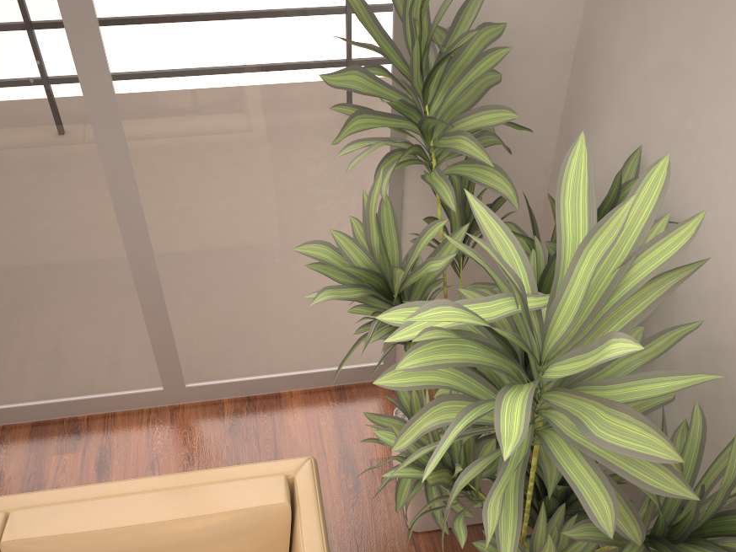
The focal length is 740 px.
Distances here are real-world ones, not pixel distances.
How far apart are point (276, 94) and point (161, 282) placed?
919mm

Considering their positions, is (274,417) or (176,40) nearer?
(176,40)

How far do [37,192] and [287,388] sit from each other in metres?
1.40

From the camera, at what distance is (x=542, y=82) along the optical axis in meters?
2.75

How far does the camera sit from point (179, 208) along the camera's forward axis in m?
2.81

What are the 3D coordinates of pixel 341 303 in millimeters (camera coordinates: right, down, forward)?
(-114, 122, 3238)

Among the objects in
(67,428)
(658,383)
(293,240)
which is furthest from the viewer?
(67,428)

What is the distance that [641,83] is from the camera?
2.26 m

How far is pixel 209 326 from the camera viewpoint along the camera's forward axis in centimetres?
319

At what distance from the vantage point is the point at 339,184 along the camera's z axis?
9.40ft

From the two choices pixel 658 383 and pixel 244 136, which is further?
pixel 244 136

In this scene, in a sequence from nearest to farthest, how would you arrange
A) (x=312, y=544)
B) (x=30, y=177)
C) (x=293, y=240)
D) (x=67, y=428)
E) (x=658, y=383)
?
(x=658, y=383)
(x=312, y=544)
(x=30, y=177)
(x=293, y=240)
(x=67, y=428)

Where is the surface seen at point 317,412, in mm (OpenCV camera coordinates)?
(-237, 637, 3433)

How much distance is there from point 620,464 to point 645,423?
16 centimetres

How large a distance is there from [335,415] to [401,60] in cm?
181

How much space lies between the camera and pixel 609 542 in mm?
1517

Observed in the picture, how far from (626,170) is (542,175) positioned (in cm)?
79

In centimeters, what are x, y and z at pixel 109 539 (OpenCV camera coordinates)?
(-72, 73, 202)

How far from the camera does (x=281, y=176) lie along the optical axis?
2802 millimetres

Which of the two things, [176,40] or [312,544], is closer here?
[312,544]

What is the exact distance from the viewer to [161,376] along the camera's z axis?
131 inches

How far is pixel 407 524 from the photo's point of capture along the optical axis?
2.95 metres

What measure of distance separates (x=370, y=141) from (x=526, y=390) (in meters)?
1.35
